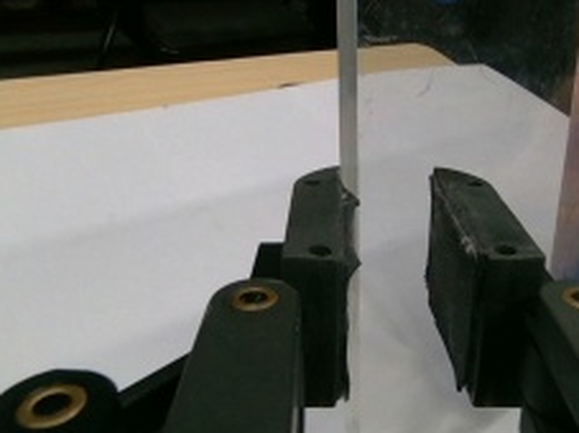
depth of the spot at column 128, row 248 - 33.2cm.
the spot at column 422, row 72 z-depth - 9.4cm.
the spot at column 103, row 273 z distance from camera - 31.5cm.
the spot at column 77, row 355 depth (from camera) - 27.5cm.
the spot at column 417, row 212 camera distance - 10.3cm.
